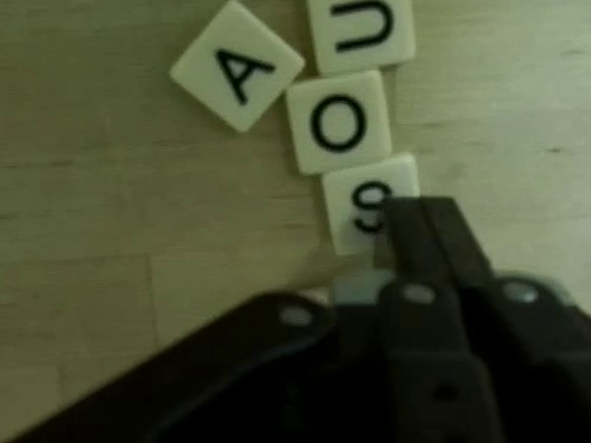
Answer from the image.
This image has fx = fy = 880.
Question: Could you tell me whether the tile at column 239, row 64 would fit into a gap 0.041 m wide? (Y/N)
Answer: Y

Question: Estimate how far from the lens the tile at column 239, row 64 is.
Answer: 16.4 cm

